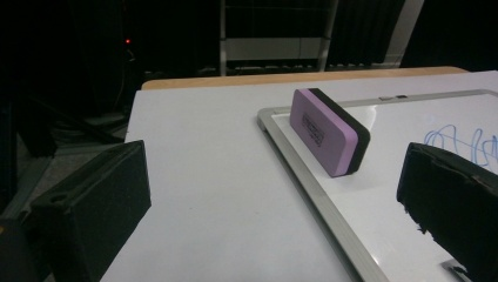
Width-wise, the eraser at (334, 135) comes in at 5.3 centimetres.
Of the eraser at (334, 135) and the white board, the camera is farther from the white board.
